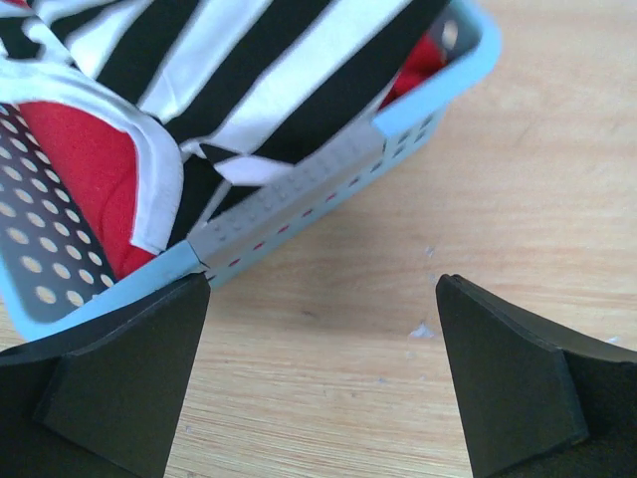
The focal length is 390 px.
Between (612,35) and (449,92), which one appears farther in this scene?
(612,35)

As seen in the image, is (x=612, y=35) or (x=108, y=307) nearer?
(x=108, y=307)

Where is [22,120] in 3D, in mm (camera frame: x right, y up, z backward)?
(-161, 63, -210)

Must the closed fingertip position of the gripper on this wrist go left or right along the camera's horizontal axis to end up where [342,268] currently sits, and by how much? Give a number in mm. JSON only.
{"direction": "right", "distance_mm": 20}

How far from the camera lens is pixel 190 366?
13.2 centimetres

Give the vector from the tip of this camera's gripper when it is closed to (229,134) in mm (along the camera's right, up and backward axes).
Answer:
(-32, 61, -18)

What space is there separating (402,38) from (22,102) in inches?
7.37

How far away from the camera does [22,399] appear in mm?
59

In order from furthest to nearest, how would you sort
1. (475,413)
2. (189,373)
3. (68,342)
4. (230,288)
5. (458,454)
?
(230,288) → (458,454) → (189,373) → (475,413) → (68,342)

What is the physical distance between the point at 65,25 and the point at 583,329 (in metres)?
0.28

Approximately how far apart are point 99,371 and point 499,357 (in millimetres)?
91

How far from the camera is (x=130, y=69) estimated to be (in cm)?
16.8

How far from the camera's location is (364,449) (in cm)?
19.2

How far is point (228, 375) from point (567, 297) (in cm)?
18.3

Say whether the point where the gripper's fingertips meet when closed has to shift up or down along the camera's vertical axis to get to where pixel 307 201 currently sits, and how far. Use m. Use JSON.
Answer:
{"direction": "up", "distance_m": 0.031}

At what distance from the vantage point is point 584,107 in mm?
227

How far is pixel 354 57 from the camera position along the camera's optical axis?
0.15 meters

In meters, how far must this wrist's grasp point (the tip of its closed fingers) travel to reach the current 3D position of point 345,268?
0.07

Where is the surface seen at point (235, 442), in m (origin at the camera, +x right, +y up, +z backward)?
(-0.043, -0.107, -0.200)

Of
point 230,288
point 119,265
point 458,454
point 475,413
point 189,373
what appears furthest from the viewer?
point 230,288

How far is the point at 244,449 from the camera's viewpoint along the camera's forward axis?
0.651 feet

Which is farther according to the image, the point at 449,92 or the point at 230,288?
the point at 230,288

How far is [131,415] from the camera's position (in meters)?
0.09

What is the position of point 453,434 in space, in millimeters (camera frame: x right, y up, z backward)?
(66, -97, -189)

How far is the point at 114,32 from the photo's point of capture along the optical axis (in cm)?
16.5

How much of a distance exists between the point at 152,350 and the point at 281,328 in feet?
0.37

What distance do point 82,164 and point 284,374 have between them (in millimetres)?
143
